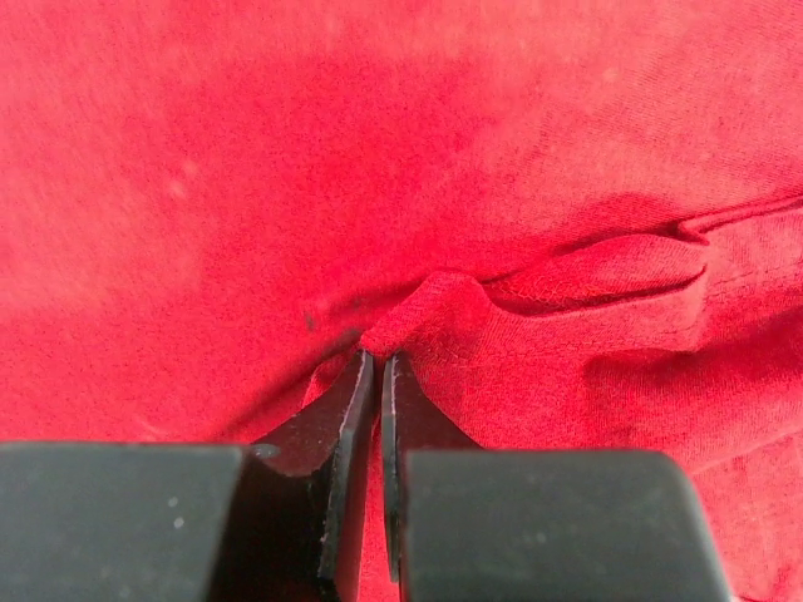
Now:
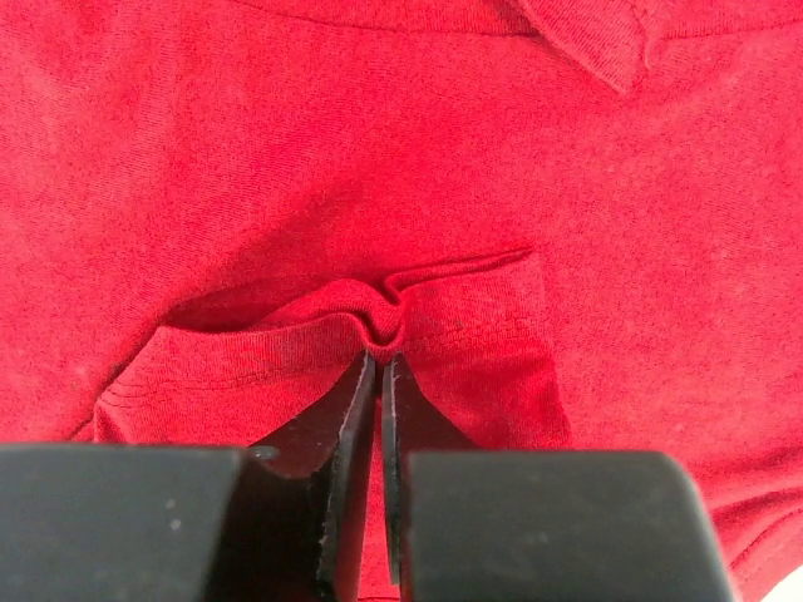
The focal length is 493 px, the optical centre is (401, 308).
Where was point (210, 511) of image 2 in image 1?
on the gripper
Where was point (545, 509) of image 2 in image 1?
on the gripper
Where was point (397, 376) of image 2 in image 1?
on the gripper
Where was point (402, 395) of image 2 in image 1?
on the gripper
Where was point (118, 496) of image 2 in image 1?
on the gripper
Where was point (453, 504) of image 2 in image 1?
on the gripper
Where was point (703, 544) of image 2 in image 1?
on the gripper
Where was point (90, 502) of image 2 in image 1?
on the gripper
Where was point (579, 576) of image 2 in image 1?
on the gripper
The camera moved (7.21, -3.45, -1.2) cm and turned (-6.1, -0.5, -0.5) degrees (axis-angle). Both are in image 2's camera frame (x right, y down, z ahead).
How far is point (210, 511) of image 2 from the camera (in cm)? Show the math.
In image 1: it moves with the camera, so can't triangulate
Depth by eye ≈ 3.0 cm
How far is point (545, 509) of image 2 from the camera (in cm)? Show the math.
In image 1: it moves with the camera, so can't triangulate
Depth by eye ≈ 3.0 cm
